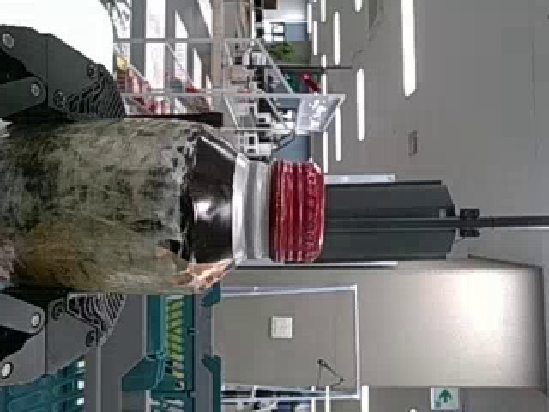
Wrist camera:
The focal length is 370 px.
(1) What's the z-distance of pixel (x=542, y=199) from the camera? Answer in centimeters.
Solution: Approximately 234 centimetres
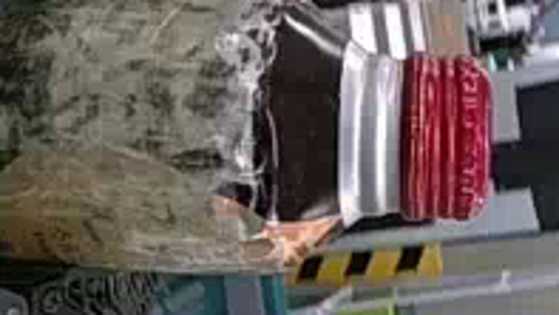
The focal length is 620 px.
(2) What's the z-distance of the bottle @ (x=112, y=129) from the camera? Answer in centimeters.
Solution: Approximately 13 centimetres
